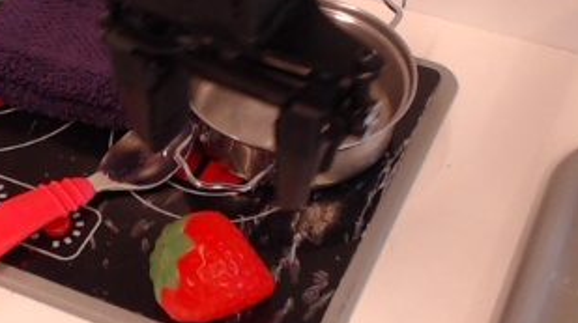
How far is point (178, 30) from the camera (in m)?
0.388
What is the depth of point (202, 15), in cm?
35.6
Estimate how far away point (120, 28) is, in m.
0.385
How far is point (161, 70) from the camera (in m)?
0.396
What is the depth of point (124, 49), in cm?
38.2
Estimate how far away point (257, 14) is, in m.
0.347
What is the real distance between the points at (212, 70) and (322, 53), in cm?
4.5
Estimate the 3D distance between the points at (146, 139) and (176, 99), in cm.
1.9
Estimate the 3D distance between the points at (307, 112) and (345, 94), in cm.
1.6
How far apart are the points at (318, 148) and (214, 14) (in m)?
0.055
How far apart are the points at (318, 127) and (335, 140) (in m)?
0.035
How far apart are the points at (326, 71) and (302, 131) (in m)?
0.020
